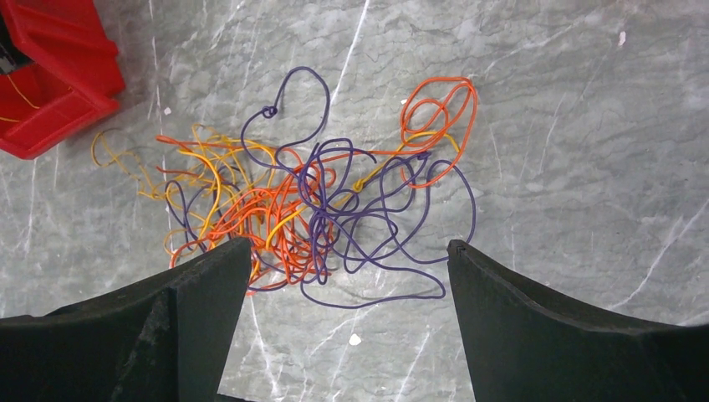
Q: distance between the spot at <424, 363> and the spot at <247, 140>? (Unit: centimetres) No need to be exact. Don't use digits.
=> Twenty-one centimetres
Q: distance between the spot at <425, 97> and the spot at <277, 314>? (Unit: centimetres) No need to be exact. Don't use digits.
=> Twenty-one centimetres
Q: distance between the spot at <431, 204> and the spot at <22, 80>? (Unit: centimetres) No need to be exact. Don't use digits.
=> Thirty-nine centimetres
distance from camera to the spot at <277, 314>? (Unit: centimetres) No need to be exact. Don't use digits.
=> Thirty centimetres
